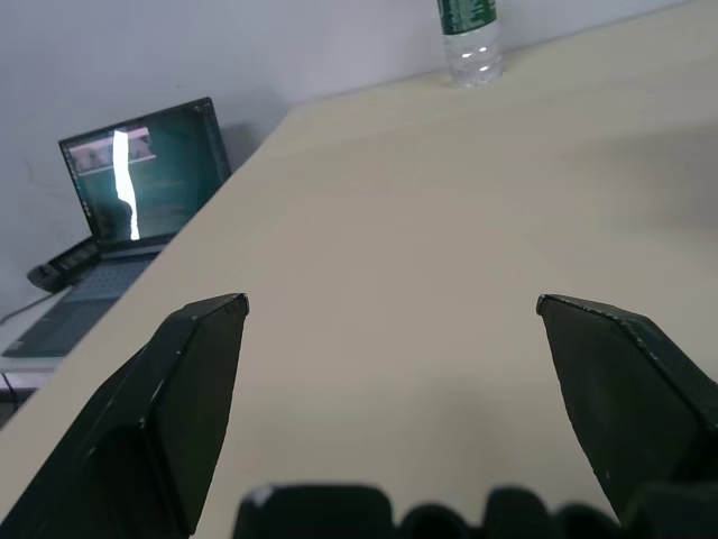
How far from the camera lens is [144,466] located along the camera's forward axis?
6.1 centimetres

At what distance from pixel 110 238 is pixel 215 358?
2.857 ft

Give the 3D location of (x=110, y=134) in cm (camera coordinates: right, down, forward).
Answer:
(-42.5, -23.6, 74.9)

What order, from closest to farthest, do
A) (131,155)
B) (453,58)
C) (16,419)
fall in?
1. (16,419)
2. (453,58)
3. (131,155)

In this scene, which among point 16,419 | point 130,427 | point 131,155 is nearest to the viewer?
point 130,427

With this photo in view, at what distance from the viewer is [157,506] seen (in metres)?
0.065

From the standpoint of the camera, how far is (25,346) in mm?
618

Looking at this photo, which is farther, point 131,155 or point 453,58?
point 131,155

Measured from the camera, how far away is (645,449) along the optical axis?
0.222ft

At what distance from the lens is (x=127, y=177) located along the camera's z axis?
30.25 inches

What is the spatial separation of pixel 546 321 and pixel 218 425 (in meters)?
0.074

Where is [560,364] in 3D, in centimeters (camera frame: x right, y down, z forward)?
(4.3, 2.0, 9.4)

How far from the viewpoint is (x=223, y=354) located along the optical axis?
0.087 meters

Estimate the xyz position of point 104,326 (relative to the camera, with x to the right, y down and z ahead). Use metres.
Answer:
(-0.188, 0.040, 0.325)

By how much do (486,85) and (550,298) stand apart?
0.469 m

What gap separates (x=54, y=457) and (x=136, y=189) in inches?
32.05

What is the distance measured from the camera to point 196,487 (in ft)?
0.235

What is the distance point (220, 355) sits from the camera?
3.34 inches

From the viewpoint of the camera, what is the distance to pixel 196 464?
0.237ft

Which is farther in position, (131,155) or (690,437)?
(131,155)

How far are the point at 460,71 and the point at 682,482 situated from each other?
0.540m

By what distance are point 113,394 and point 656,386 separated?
7.9 cm
